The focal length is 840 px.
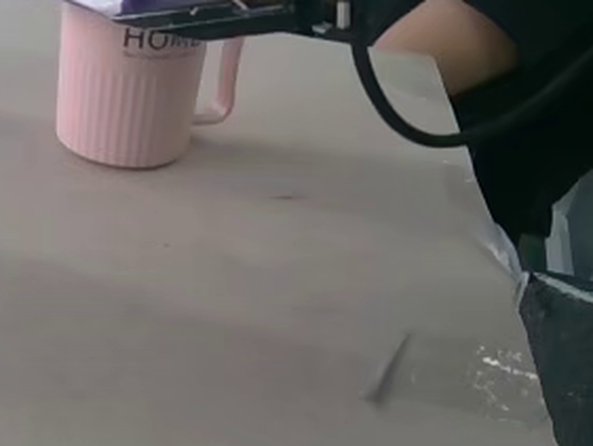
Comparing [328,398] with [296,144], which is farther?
[296,144]

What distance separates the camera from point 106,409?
26.9cm

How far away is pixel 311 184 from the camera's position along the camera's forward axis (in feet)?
1.476

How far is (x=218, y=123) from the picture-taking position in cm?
49.8

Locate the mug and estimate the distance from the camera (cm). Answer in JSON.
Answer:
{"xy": [136, 87], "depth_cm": 40.0}

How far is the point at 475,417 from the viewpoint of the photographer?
1.008 feet

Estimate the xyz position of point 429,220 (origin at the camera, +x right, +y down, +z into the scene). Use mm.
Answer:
(65, -1, 438)

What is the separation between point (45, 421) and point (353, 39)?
186 millimetres

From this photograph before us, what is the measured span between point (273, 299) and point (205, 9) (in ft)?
0.425

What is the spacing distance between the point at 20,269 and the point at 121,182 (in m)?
0.093

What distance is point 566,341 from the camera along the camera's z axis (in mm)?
95

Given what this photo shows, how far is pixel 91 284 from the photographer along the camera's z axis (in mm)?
329

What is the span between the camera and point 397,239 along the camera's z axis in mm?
414

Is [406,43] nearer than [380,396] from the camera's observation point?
No

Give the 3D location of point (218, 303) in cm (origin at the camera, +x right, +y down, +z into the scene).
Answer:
(-3.2, 3.3, 33.6)

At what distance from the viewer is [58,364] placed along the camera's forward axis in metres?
0.282

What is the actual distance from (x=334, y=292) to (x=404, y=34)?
1.756 feet

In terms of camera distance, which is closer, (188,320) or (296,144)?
(188,320)
